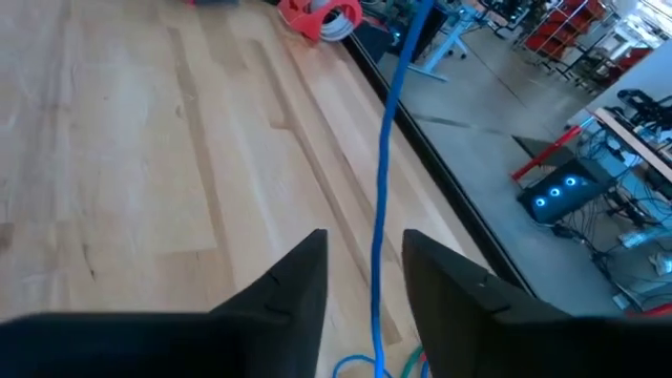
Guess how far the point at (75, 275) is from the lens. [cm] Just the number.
19.8
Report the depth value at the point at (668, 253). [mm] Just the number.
2823
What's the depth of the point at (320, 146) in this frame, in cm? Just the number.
39.7
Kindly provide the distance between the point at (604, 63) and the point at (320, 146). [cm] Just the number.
615.9
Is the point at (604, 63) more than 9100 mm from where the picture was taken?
nope
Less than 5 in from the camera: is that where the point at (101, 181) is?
nope
